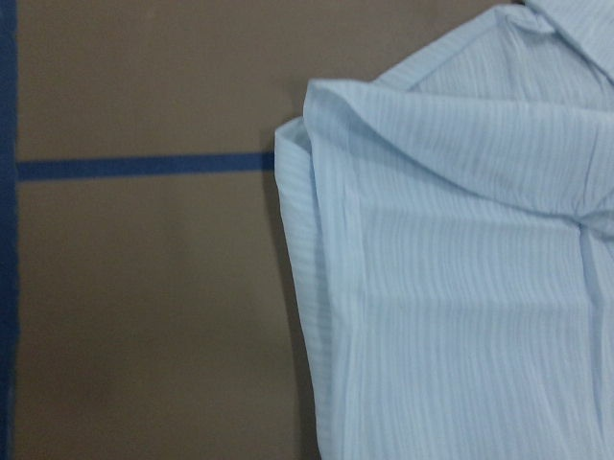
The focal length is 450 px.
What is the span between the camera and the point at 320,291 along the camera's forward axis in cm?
21.0

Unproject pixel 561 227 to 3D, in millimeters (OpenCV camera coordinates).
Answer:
(141, -3, 248)

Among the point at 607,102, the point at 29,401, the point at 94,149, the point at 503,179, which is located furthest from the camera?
the point at 607,102

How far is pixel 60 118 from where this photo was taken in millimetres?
207

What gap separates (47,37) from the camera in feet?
0.695

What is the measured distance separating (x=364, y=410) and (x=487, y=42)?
0.218 metres

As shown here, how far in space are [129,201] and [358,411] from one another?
14.4 centimetres

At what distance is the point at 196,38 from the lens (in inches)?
8.95

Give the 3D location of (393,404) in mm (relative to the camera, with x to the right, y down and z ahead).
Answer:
(41, 82, 211)

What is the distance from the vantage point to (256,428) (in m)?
0.205

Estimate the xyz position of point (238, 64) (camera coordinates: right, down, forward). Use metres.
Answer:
(-0.036, -0.087, 0.230)

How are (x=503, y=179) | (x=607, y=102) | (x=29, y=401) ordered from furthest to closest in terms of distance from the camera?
(x=607, y=102), (x=503, y=179), (x=29, y=401)

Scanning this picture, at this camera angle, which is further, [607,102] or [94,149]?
[607,102]

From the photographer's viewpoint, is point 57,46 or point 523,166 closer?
point 57,46

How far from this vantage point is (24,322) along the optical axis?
19.1cm

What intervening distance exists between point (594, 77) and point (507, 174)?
4.06 inches

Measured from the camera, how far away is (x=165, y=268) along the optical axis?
20.7cm

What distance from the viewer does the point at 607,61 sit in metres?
0.278

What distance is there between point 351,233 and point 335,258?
0.015 m

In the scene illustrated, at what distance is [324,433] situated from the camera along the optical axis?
0.663ft

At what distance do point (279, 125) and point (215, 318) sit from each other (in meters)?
0.102

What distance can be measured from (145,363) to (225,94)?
13.5 cm

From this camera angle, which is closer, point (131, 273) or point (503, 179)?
point (131, 273)
